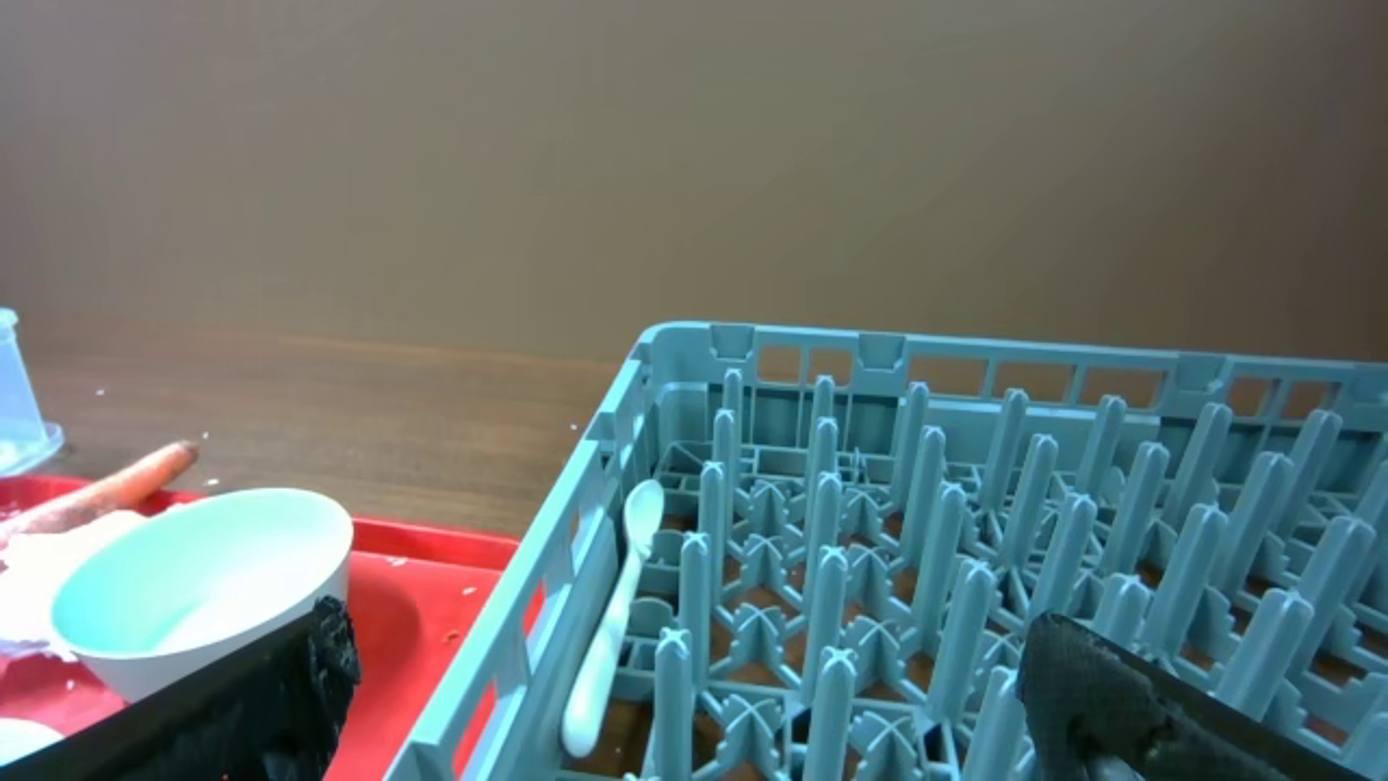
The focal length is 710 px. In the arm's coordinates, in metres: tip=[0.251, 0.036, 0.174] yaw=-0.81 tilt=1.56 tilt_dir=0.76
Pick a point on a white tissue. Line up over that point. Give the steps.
White tissue: pixel (40, 556)
Spot straight below the gripper: below the image
Error right in the image ≈ -0.318 m
Error up in the image ≈ 0.203 m
Image right, in the arm's axes = (cos(yaw), sin(yaw)) = (cos(-0.81), sin(-0.81)) = (0.689, -0.724)
Image up, in the arm's axes = (-sin(yaw), cos(yaw)) = (0.724, 0.689)
Move = error right × image right + error up × image up = -0.318 × (0.689, -0.724) + 0.203 × (0.724, 0.689) = (-0.072, 0.370) m
Goal = tip + move = (0.251, 0.036) + (-0.072, 0.370) = (0.179, 0.406) m
Length of the move = √((-0.072)² + 0.370²) = 0.377 m
Lined up before the move (within 0.02 m)? 0.377 ≥ 0.02, so no
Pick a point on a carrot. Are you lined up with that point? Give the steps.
Carrot: pixel (118, 491)
Spot straight below the gripper: below the image
Error right in the image ≈ -0.326 m
Error up in the image ≈ 0.264 m
Image right, in the arm's axes = (cos(yaw), sin(yaw)) = (cos(-0.81), sin(-0.81)) = (0.689, -0.724)
Image up, in the arm's axes = (-sin(yaw), cos(yaw)) = (0.724, 0.689)
Move = error right × image right + error up × image up = -0.326 × (0.689, -0.724) + 0.264 × (0.724, 0.689) = (-0.033, 0.418) m
Goal = tip + move = (0.251, 0.036) + (-0.033, 0.418) = (0.218, 0.454) m
Length of the move = √((-0.033)² + 0.418²) = 0.419 m
Lined up (within 0.02 m)? 0.419 ≥ 0.02, so no
